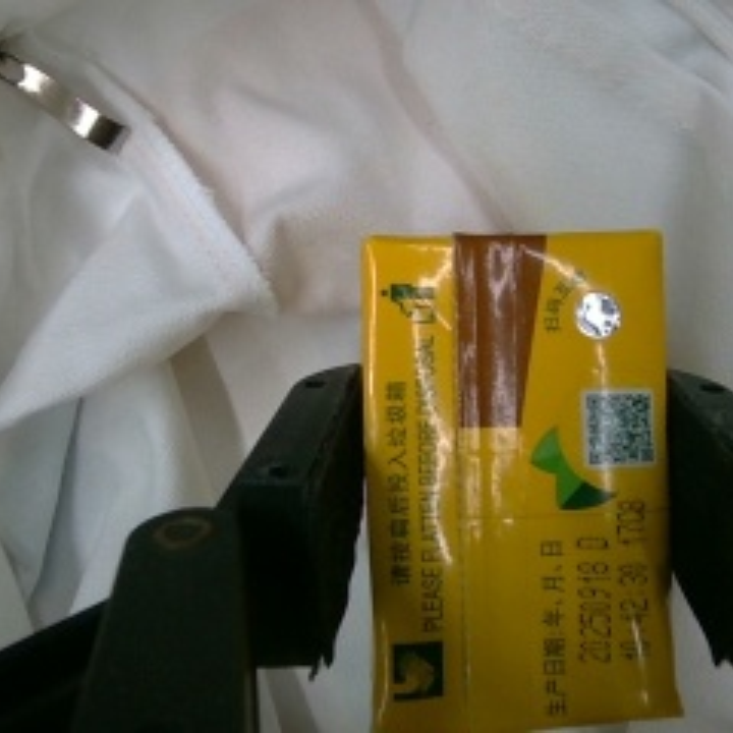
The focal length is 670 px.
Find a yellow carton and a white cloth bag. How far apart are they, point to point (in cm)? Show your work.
Yellow carton: pixel (514, 322), depth ≈ 7.5 cm
White cloth bag: pixel (22, 413), depth ≈ 14.7 cm
Offset in the image plane ≈ 10.2 cm
Depth offset = 14.7 − 7.5 = 7.2 cm
Distance = √(offset in the image plane² + depth offset²) = √(10.2² + 7.2²) = 12.5 cm
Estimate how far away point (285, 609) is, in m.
0.071
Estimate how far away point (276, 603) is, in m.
0.071
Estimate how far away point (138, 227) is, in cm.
16.5
